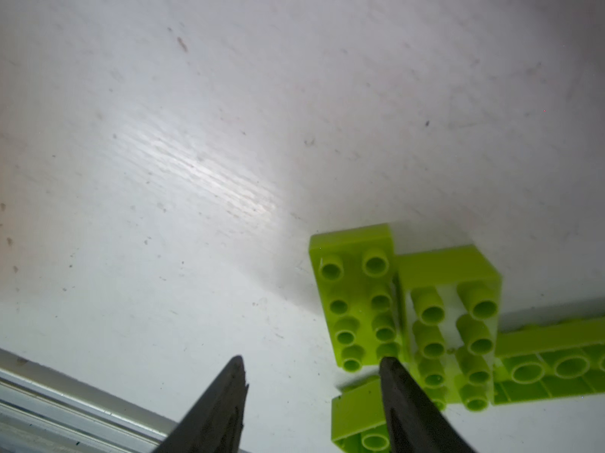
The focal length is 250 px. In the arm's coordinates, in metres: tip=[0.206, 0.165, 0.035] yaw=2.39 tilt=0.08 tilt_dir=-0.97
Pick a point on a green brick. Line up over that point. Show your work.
Green brick: pixel (352, 255)
Where the gripper would land: (312, 307)
Gap right in the image ~ 0.015 m
Gap up in the image ~ 0.035 m
Image right, in the arm's axes = (cos(yaw), sin(yaw)) = (cos(2.39), sin(2.39)) = (-0.731, 0.683)
Image up, in the arm's axes = (-sin(yaw), cos(yaw)) = (-0.683, -0.731)
Move = gap right * image right + gap up * image up = 0.015 * (-0.731, 0.683) + 0.035 * (-0.683, -0.731) = (-0.035, -0.015) m
New position = tip + move = (0.206, 0.165) + (-0.035, -0.015) = (0.171, 0.150) m
Length of the move = sqrt((-0.035)**2 + (-0.015)**2) = 0.038 m
Lined up to begin with (within 0.02 m)? 0.038 >= 0.02, so no
